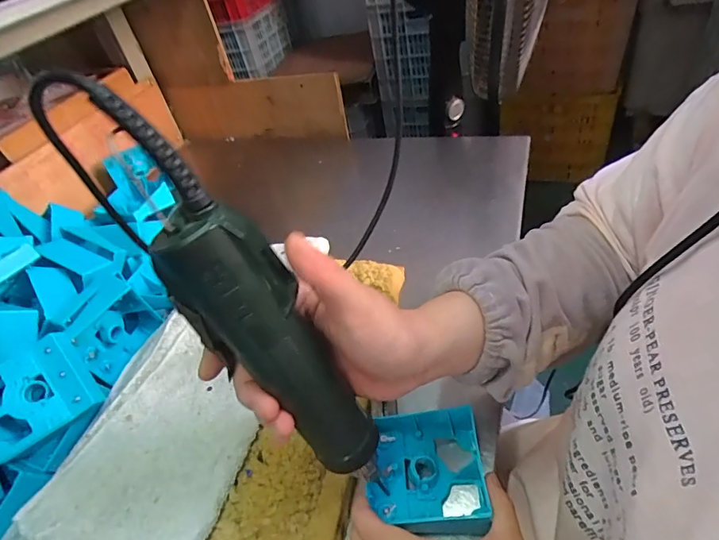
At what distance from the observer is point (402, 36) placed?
1672 millimetres

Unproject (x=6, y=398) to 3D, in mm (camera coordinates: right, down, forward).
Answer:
(-316, 115, 405)

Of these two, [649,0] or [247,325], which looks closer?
[247,325]

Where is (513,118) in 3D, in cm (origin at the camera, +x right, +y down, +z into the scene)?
(54.2, -53.4, 159.5)

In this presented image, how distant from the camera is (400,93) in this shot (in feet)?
5.974

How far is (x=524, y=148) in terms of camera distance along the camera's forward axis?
68.6 centimetres

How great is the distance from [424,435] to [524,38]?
525mm

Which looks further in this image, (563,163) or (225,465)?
(563,163)

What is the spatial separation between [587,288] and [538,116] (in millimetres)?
1509

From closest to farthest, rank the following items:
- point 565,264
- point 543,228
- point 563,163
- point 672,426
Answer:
point 672,426, point 565,264, point 543,228, point 563,163

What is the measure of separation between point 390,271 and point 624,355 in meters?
0.293

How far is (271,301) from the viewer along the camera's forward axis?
221 mm

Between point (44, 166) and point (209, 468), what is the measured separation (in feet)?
1.786

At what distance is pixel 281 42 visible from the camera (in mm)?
1967

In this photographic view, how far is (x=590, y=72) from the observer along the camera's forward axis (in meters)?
1.565

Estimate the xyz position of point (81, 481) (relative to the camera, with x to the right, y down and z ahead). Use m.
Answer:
(-0.227, 0.172, 0.368)

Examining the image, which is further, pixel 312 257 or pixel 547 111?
pixel 547 111

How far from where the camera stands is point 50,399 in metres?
0.410

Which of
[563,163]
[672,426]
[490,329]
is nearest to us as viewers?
[672,426]

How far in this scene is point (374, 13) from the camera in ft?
5.307

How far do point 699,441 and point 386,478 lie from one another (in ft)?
0.690

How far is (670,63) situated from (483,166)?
1.381 meters

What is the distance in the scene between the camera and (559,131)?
5.540ft
